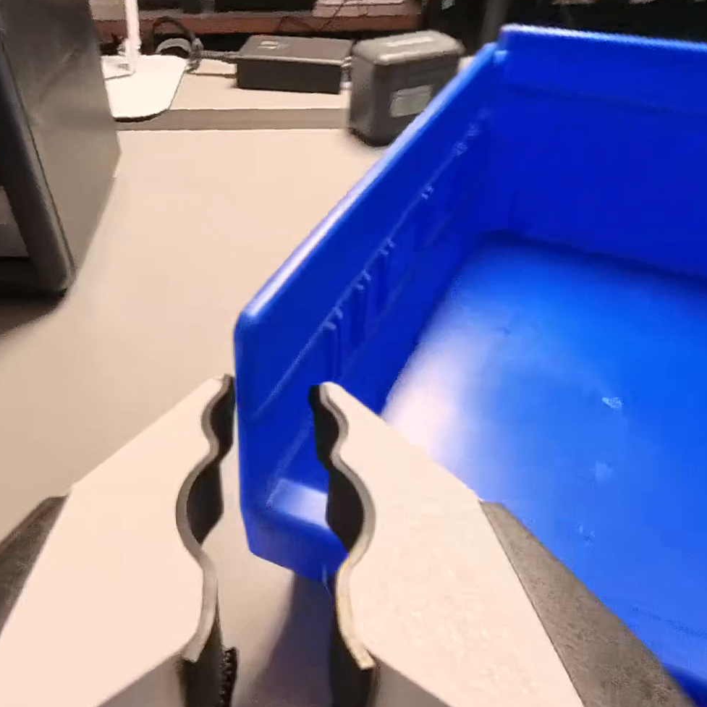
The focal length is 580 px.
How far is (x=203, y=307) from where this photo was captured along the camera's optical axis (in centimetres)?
31.3

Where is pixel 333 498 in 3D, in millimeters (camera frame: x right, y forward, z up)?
(-4, 106, -28)

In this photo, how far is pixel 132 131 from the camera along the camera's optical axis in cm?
49.3

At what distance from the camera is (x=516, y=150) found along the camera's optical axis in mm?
346

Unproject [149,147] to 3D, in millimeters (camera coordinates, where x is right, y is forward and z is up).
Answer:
(-164, 471, 156)

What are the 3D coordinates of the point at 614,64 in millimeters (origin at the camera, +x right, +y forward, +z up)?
(117, 314, 129)

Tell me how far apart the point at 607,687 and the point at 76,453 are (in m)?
0.217

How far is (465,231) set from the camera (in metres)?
0.331

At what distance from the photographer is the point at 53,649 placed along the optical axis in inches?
2.42

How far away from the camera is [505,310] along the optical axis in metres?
0.317

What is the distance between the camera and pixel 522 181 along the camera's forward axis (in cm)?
35.3

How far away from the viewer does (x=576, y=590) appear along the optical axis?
0.081m

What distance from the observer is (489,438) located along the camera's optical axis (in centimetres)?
24.8
